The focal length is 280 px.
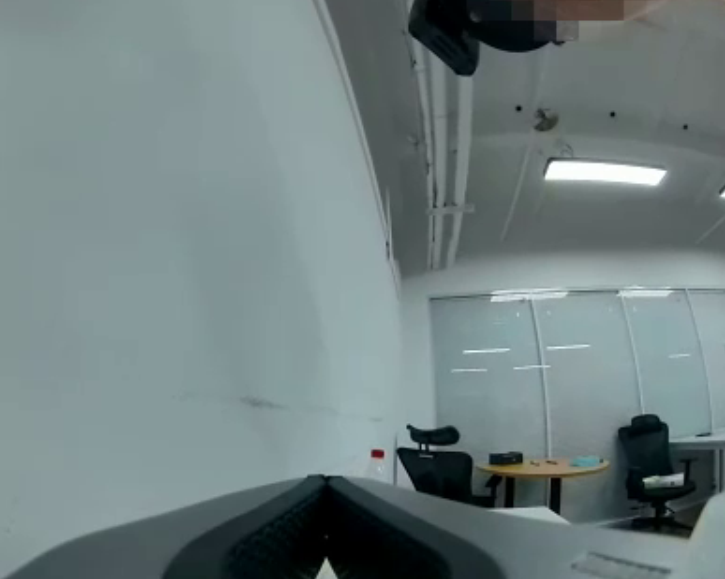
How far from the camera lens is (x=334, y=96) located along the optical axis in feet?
2.639

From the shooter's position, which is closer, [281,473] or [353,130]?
[281,473]

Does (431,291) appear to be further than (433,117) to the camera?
Yes

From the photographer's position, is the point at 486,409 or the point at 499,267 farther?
the point at 499,267

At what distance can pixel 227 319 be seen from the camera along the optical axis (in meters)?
0.240

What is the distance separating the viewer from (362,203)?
41.85 inches

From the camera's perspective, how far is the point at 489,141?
262.8 cm

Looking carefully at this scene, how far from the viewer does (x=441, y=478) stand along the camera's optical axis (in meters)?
1.469

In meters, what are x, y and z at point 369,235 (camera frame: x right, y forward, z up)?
(0.032, 1.173, 0.222)

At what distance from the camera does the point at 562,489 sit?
195.0cm

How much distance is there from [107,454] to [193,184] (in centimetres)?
21.6

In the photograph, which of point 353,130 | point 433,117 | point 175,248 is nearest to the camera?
point 175,248

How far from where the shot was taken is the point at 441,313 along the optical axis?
2.954 metres

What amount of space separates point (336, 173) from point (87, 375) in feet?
2.340

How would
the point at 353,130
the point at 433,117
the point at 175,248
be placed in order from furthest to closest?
the point at 433,117, the point at 353,130, the point at 175,248

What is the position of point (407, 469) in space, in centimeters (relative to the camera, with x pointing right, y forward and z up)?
(33.2, 163.1, -117.0)

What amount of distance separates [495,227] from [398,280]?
5.197 feet

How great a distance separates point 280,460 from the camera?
288 mm

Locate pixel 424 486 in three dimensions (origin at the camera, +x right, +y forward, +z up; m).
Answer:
(0.444, 1.555, -1.252)

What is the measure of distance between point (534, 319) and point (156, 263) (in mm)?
3202

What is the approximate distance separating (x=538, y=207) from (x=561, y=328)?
1.455 metres

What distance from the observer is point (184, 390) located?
0.564 feet

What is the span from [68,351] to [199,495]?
14.8 centimetres
